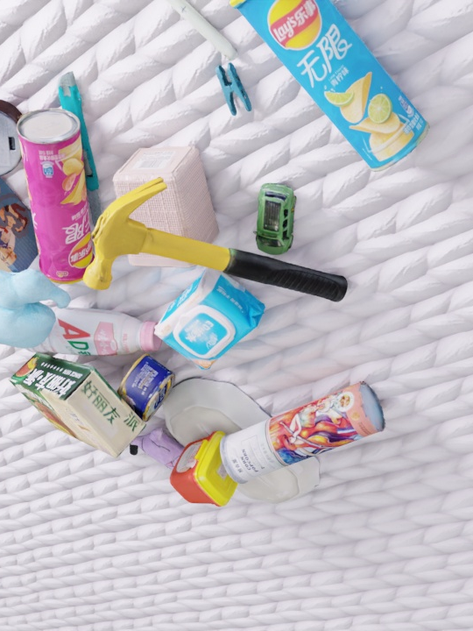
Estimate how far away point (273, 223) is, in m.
0.885
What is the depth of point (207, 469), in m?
1.094
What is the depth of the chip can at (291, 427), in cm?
105.9
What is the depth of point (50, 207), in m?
0.912
